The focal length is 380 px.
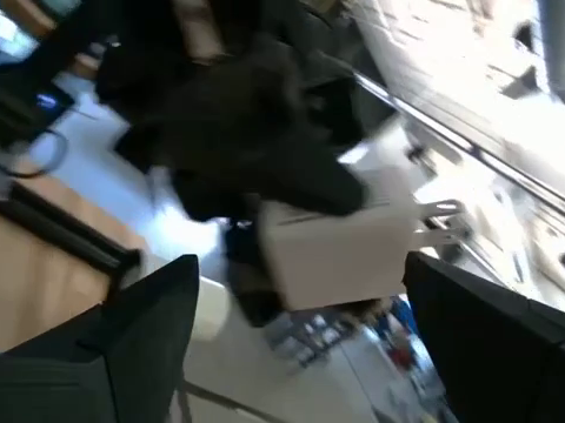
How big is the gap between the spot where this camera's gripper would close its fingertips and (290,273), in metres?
0.023

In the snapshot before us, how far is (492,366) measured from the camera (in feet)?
0.240

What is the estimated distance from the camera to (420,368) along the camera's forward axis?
445.4 centimetres

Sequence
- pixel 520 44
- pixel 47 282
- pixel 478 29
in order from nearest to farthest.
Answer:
pixel 47 282 < pixel 520 44 < pixel 478 29

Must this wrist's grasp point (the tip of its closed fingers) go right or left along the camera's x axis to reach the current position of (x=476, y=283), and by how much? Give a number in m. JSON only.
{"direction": "right", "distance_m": 0.034}

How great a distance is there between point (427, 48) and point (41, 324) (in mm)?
4225

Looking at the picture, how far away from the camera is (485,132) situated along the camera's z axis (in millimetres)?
3713

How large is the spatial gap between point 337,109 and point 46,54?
0.403 m

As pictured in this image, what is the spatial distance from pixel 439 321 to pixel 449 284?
1.0 centimetres

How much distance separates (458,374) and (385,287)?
45mm

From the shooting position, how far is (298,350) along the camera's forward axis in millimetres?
3644

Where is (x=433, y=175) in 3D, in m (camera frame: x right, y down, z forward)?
(1.879, -0.448, 4.789)

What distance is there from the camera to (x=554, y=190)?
3.246 metres

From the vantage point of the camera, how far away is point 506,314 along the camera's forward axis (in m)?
0.070

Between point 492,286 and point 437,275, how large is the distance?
0.039ft

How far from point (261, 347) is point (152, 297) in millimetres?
3200

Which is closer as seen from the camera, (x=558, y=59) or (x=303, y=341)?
(x=558, y=59)

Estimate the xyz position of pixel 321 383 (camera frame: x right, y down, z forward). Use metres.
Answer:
(0.378, 1.658, 3.697)

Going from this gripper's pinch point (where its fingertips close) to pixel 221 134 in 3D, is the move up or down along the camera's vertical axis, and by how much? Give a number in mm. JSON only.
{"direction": "up", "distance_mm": 46}

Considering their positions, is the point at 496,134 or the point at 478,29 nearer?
the point at 478,29

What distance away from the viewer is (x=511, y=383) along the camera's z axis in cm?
6.9

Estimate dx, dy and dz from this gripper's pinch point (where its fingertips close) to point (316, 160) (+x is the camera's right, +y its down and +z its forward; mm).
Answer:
(2, -34, 12)

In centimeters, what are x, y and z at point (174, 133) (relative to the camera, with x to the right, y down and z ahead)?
(-3.9, -2.9, 13.9)

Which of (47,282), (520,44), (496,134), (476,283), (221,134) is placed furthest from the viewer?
(496,134)

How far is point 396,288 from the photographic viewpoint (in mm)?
128

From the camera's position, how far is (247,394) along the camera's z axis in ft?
8.029

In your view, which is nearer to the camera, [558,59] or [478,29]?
[558,59]
